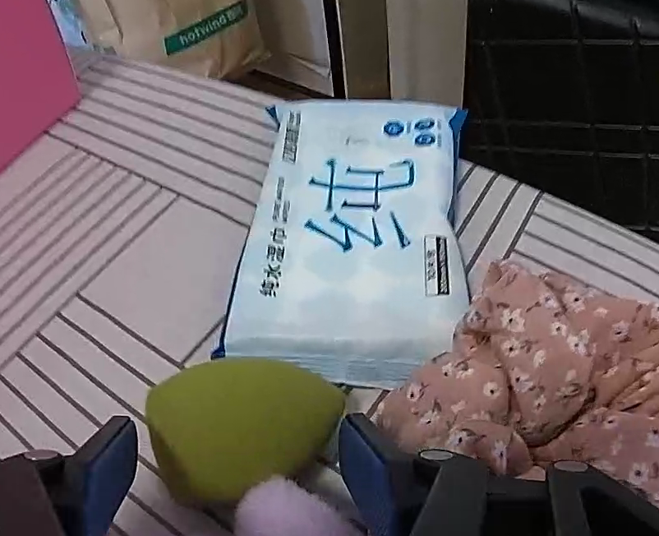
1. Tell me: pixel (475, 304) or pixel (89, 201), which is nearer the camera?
Pixel (475, 304) sits closer.
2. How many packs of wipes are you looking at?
There is one pack of wipes.
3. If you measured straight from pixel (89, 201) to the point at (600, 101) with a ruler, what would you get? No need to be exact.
Roughly 0.63 m.
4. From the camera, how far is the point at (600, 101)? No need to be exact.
Maybe 0.68 m.
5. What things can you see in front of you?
I can see a pack of wet wipes, a green sponge-like object, a bunched-up pink cloth, a fuzzy light purple object, a brown paper bag and part of a bright pink object.
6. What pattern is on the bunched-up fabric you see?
It has a pattern of small white flowers.
